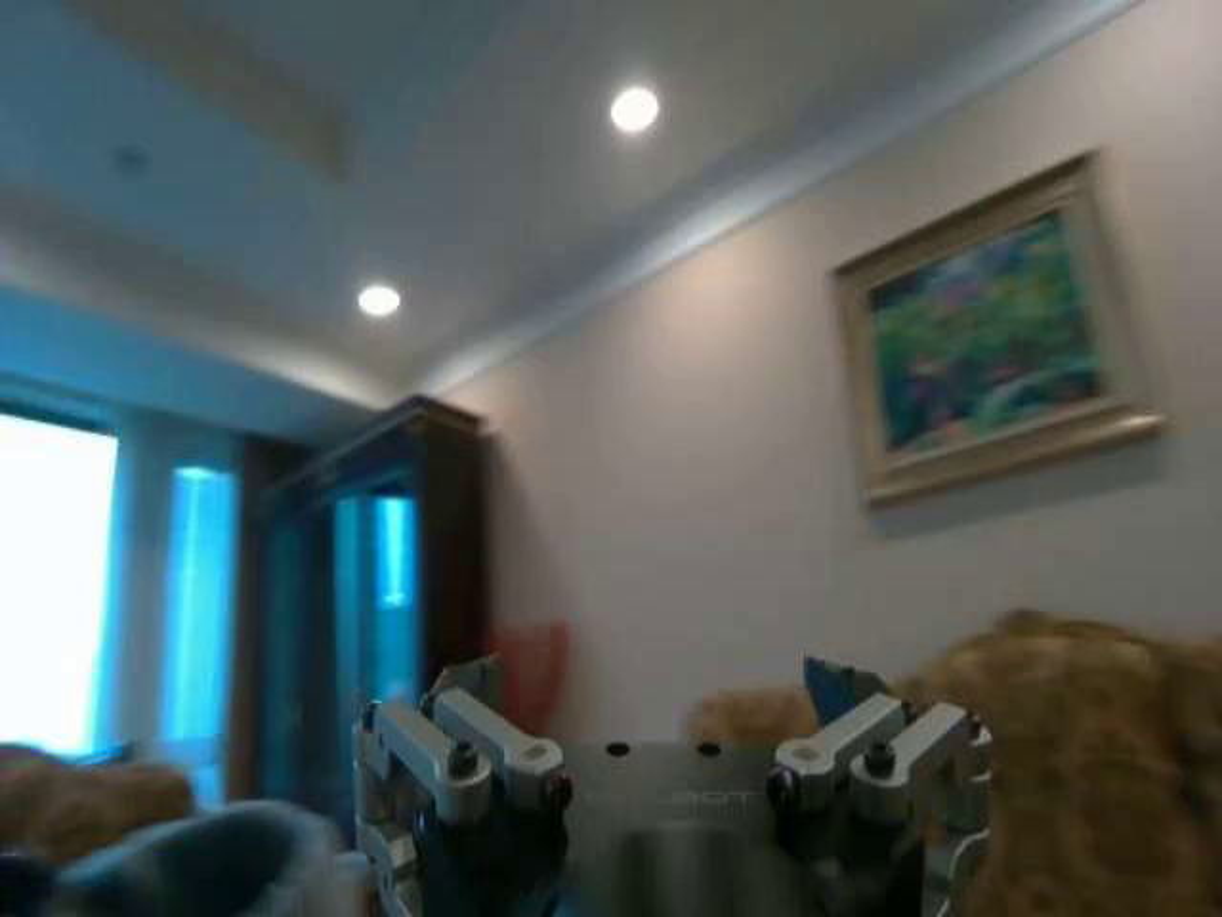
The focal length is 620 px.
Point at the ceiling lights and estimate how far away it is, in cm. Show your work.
Location: (638, 109)
Edges: (610, 109), (659, 109)
Span in pixels = 659 − 610 = 49 px
Physical span ≈ 18.6 cm
Distance from the camera = focal length × physical span ÷ span in pixels = 620 × 18.6 ÷ 49 = 235.3 cm
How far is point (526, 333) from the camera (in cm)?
321.4
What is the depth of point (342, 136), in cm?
228.5
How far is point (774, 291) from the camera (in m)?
2.42
